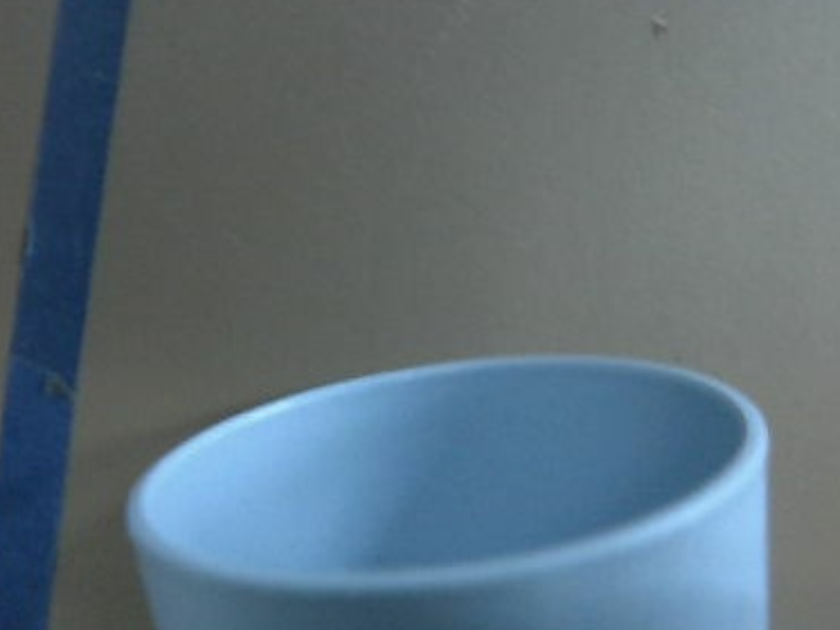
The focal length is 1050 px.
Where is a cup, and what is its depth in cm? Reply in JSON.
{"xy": [458, 592], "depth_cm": 12.4}
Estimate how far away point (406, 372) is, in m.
0.172
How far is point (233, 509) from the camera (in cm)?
15.8
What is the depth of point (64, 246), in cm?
15.5
